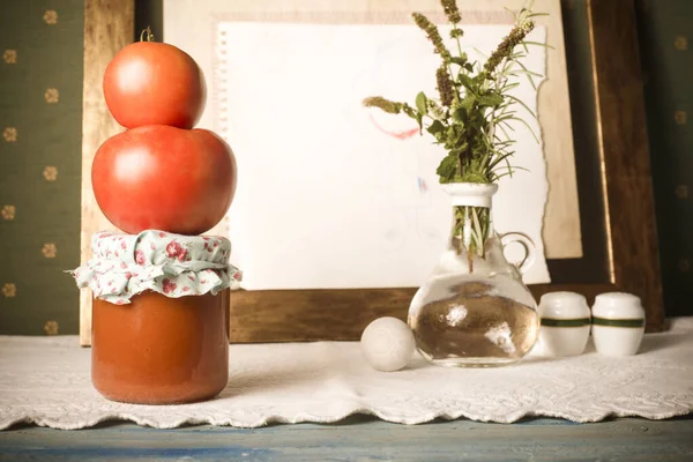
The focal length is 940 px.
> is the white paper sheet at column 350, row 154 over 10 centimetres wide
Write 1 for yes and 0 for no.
1
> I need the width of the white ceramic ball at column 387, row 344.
3.8 centimetres
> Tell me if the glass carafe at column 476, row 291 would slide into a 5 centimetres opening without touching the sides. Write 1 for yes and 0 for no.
0
